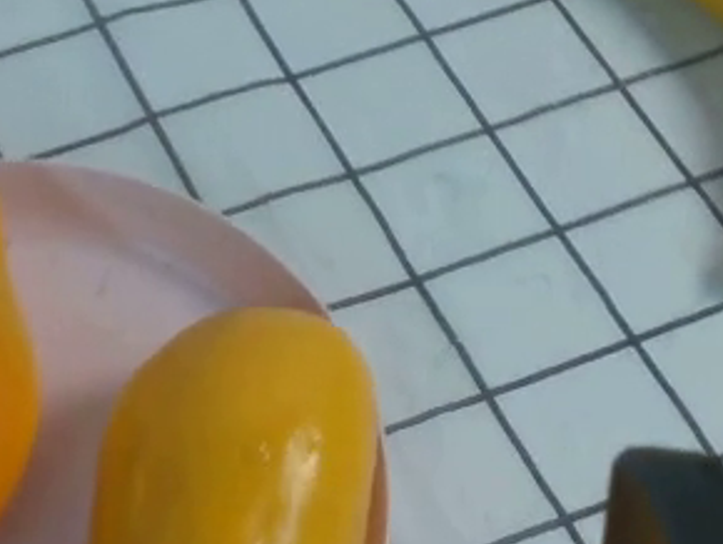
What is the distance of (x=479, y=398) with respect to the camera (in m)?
0.41

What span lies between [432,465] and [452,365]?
3.0cm

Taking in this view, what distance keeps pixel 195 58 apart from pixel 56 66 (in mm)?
43

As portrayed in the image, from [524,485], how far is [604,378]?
40 millimetres

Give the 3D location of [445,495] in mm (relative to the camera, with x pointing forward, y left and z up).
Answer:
(394, -21, -58)

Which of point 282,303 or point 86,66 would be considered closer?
point 282,303

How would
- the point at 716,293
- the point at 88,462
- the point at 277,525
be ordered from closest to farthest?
the point at 277,525 < the point at 88,462 < the point at 716,293

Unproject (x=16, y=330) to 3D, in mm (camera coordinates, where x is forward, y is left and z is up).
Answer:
(352, 82, -14)

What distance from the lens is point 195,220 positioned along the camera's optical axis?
1.337ft

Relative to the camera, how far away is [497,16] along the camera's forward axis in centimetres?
48.1

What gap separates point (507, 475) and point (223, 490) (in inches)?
4.05

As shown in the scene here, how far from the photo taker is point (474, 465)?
0.40 m

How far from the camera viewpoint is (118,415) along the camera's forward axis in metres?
0.34

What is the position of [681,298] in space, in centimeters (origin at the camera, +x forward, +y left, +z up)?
(43.4, -8.8, -0.7)

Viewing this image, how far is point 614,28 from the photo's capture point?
48.3 centimetres

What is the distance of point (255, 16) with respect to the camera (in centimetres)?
47.1

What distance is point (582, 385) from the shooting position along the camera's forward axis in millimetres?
415

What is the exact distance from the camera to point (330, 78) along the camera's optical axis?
18.12 inches

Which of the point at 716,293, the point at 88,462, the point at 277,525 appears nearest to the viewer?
the point at 277,525

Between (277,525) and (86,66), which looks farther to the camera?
(86,66)

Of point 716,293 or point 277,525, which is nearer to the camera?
point 277,525

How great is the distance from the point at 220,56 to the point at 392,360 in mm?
115
